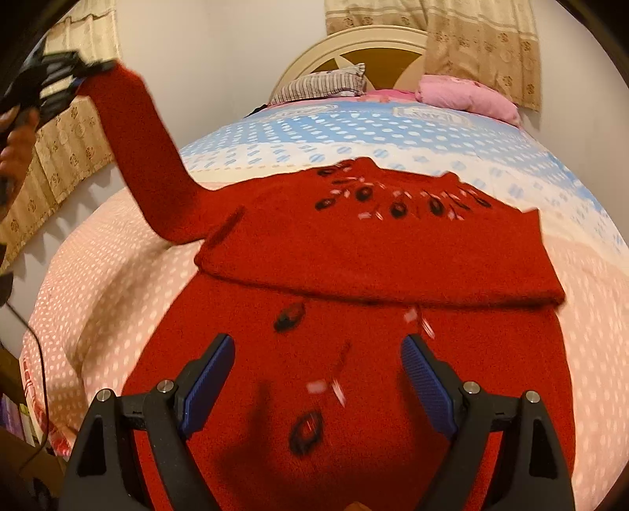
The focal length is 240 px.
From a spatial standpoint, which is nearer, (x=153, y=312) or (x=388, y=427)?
(x=388, y=427)

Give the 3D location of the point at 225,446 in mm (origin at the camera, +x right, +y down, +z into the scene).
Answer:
(-58, 112, 117)

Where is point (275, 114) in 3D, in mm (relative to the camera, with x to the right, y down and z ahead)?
(-204, -771, 1002)

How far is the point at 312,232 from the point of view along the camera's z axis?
25.3cm

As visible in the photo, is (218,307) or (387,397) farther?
(218,307)

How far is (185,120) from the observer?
1522 millimetres

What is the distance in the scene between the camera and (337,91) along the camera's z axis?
3.921 feet

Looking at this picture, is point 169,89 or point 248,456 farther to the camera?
point 169,89

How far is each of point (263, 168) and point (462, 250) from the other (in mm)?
377

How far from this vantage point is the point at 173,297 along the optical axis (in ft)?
0.727

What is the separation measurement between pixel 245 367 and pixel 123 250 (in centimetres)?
34.7

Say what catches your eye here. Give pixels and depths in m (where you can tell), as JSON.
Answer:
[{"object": "red sweater", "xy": [354, 354], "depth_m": 0.154}, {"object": "bed", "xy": [98, 315]}]

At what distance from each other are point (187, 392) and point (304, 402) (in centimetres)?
8.9

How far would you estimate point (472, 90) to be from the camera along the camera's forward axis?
0.752 metres

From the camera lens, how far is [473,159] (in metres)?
0.360

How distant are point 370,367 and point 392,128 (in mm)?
637

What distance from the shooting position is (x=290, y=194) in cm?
32.2

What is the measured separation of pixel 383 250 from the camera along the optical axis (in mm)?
219
